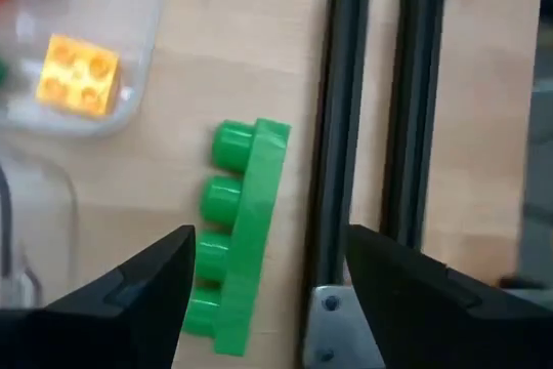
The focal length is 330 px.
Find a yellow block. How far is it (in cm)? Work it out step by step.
Location: (77, 86)
Opposite edges: (71, 110), (89, 43)
Apparent size = √((89 − 71)² + (110 − 43)²) = 69 px
Physical size ≈ 3.4 cm
Depth = focal length × physical size ÷ apparent size = 330 × 3.4 ÷ 69 = 16.3 cm
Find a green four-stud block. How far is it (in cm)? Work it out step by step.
Location: (239, 199)
Opposite edges: (211, 337), (253, 126)
Apparent size = √((253 − 211)² + (337 − 126)²) = 215 px
Physical size ≈ 11.8 cm
Depth = focal length × physical size ÷ apparent size = 330 × 11.8 ÷ 215 = 18.1 cm
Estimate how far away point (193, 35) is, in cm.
19.8
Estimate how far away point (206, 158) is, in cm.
20.2
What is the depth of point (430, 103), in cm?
21.5
